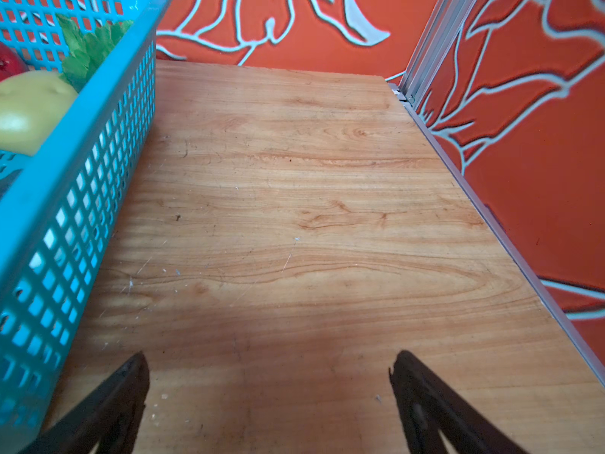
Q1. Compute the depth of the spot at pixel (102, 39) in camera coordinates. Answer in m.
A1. around 0.200 metres

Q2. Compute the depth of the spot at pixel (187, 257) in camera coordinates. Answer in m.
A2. around 0.181 metres

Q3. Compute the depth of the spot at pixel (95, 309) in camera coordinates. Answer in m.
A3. around 0.148 metres

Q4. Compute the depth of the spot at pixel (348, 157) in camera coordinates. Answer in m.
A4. around 0.291 metres

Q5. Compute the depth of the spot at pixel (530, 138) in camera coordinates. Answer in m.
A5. around 0.313 metres

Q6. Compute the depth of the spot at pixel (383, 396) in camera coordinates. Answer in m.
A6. around 0.161 metres

